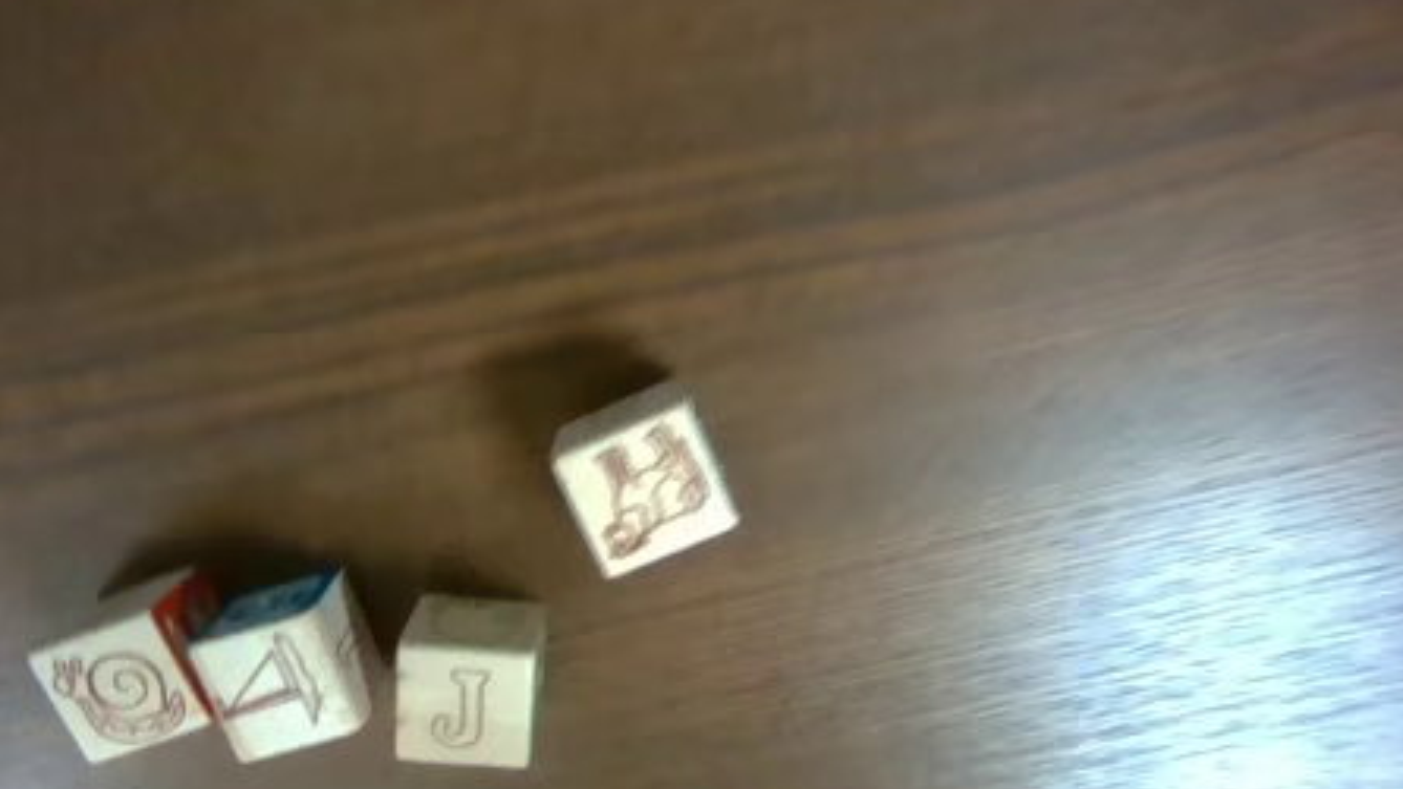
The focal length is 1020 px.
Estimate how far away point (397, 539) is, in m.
0.25
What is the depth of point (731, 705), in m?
0.26
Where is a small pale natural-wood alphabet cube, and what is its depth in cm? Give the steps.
Position in the image: (470, 652)
Edges: (462, 762), (475, 602)
Size in pixels = sqrt((475 - 462)**2 + (762 - 602)**2) = 161 px
True size ~ 3.6 cm
Distance = focal length * true size / size in pixels = 1020 * 3.6 / 161 = 22.8 cm
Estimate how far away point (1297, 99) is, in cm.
22.4
